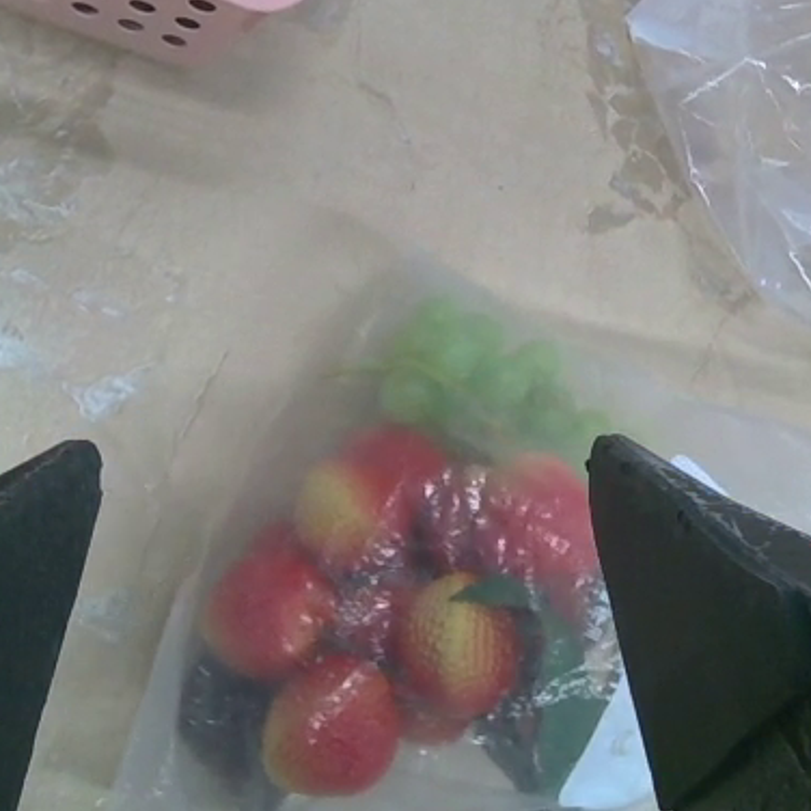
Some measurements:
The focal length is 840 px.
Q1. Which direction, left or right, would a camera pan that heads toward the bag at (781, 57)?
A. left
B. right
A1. B

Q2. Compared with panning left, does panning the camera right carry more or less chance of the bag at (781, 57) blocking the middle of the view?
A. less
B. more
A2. B

